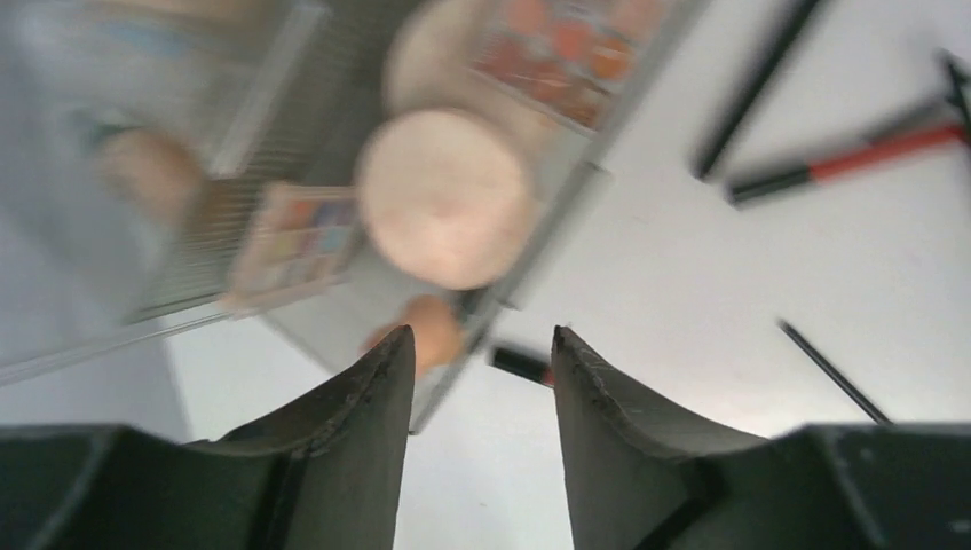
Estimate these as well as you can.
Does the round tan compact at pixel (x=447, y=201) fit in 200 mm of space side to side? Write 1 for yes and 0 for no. 1
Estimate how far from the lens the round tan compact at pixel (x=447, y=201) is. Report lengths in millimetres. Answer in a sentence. By my estimate, the round tan compact at pixel (x=447, y=201) is 233 mm from the camera.
